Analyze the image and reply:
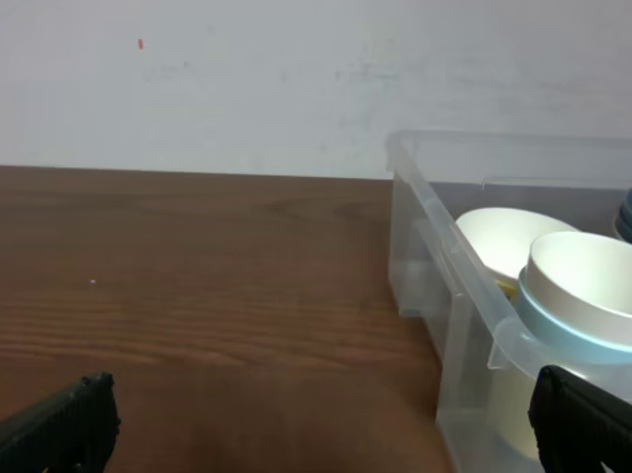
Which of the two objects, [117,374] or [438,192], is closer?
[117,374]

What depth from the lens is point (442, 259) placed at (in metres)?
0.230

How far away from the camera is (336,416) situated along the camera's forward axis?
0.285 meters

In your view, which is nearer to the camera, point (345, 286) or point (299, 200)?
point (345, 286)

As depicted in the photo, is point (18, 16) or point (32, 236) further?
point (18, 16)

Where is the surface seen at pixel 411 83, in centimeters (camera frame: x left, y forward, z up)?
(-12.0, 54.7, 19.2)

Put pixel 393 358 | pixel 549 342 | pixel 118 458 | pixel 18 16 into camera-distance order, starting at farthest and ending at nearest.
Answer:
pixel 18 16
pixel 393 358
pixel 118 458
pixel 549 342

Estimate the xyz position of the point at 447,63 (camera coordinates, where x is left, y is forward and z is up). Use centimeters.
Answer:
(-16.2, 53.5, 21.3)

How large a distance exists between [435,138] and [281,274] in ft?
0.612

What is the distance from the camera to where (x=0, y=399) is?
280mm

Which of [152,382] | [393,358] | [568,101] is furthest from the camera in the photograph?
[568,101]

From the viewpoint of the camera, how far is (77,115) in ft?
1.854

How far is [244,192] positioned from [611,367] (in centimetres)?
47.2

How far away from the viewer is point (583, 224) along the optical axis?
1.400ft

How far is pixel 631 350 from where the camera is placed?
0.185 metres

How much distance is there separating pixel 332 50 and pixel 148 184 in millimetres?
291

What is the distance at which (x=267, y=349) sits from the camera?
0.333 meters

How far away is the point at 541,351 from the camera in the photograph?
158 mm

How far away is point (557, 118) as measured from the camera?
573 mm

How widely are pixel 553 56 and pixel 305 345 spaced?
47.0 centimetres

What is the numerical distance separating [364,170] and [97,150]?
1.205ft

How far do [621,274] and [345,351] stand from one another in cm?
18.8

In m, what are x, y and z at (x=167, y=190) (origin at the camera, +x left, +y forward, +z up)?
(0.192, 0.560, 0.059)
